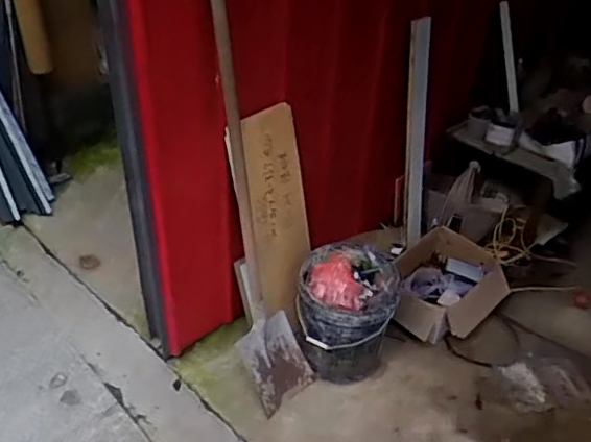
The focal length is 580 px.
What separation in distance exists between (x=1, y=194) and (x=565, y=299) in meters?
2.40

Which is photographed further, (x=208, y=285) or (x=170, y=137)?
(x=208, y=285)

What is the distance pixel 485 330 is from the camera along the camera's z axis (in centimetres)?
212.5

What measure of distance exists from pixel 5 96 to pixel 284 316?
1.73 meters

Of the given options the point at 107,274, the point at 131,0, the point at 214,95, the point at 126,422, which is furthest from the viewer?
the point at 107,274

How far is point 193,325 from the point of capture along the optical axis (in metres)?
1.96

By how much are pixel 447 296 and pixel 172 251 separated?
3.398 ft

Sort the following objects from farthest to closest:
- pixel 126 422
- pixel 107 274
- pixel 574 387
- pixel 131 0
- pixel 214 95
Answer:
pixel 107 274 → pixel 574 387 → pixel 126 422 → pixel 214 95 → pixel 131 0

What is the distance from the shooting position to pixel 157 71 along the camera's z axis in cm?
146.8

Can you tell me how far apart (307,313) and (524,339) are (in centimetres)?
89.7

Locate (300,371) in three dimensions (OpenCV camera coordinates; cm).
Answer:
(1.5, 49.1, 190.2)

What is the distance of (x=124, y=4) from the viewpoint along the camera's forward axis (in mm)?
1356

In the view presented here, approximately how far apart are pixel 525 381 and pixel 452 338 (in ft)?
0.90

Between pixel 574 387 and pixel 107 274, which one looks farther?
pixel 107 274

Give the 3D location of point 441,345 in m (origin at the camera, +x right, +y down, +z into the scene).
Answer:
(0.515, 0.441, 2.063)

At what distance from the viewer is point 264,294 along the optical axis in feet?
5.82

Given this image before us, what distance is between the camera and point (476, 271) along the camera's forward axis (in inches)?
91.77

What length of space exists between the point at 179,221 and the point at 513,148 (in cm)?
154.0

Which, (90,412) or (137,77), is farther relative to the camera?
(90,412)

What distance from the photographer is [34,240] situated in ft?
8.09

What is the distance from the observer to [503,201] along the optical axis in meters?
2.58

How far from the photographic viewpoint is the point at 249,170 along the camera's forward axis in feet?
5.67

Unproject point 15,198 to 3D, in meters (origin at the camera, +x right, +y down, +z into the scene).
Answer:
(-1.218, -0.098, 2.538)
